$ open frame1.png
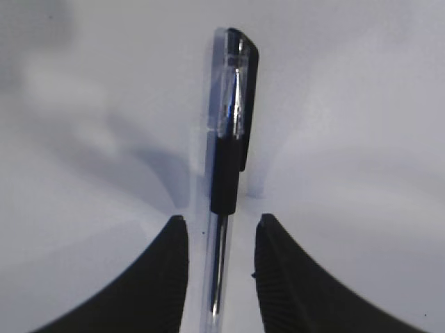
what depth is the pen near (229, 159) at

128 mm

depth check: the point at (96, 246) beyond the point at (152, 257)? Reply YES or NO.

YES

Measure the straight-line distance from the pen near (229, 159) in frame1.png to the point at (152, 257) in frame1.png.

51 mm

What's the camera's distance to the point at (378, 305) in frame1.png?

160 mm

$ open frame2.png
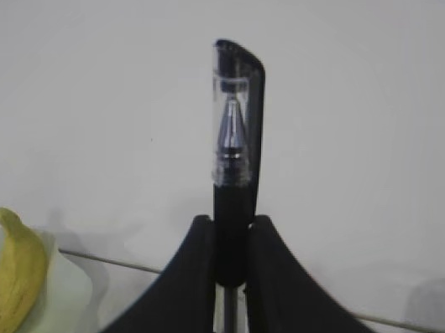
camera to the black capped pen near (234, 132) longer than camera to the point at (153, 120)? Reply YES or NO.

NO

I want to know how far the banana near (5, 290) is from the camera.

357 mm

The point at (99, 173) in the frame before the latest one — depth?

130 mm

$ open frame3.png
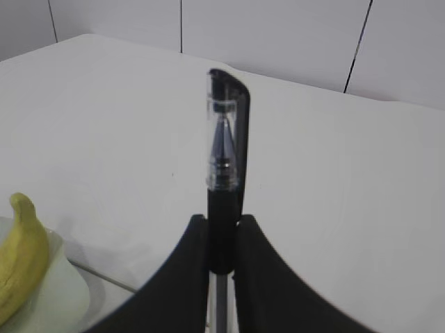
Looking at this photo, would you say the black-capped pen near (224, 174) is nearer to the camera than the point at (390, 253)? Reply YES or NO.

YES

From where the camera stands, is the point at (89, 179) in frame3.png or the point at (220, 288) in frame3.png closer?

the point at (220, 288) in frame3.png

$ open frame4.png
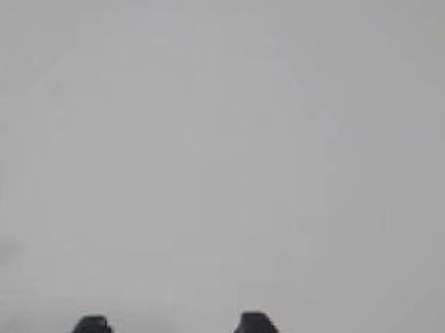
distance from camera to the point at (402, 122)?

427 mm

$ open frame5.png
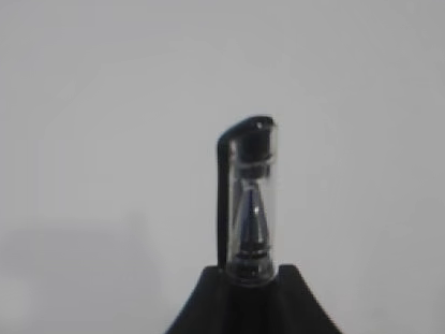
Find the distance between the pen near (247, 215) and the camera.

107 mm

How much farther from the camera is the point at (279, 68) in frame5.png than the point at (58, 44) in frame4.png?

130 mm

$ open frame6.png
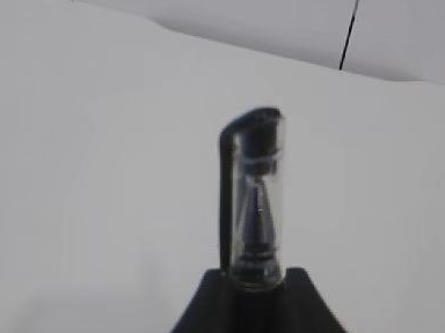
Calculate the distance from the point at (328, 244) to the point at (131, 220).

174 mm

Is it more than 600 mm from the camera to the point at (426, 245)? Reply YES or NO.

NO

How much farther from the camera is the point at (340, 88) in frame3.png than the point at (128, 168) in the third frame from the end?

354 mm

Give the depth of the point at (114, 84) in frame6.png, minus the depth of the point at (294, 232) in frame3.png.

285 mm

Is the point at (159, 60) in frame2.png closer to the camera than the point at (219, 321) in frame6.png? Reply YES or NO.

NO

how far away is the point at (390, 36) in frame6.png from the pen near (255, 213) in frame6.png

681 mm

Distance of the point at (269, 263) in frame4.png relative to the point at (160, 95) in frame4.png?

138 mm

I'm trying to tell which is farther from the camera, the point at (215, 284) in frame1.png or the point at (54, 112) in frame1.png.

the point at (215, 284) in frame1.png

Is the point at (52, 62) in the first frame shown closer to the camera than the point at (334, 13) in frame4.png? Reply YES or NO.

YES

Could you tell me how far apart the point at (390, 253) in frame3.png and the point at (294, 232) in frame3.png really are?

103 mm

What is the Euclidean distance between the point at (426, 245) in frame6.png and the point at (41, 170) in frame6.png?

361 mm

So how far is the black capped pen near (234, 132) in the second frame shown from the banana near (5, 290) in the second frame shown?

331 mm

